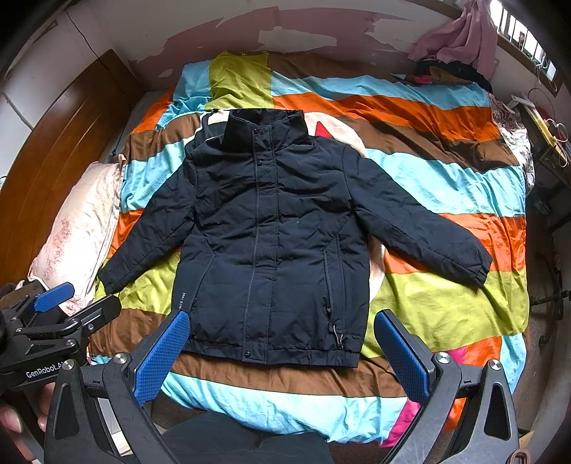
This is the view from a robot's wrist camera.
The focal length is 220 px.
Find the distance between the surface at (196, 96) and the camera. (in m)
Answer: 0.759 m.
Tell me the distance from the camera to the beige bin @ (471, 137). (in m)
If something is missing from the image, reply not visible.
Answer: not visible
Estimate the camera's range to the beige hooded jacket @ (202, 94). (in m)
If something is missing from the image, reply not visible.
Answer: not visible
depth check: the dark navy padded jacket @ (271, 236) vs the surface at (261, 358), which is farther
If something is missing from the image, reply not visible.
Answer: The dark navy padded jacket @ (271, 236).
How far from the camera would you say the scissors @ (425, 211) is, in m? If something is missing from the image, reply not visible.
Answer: not visible
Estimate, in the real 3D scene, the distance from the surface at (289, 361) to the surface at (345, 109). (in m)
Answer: 0.850 m.
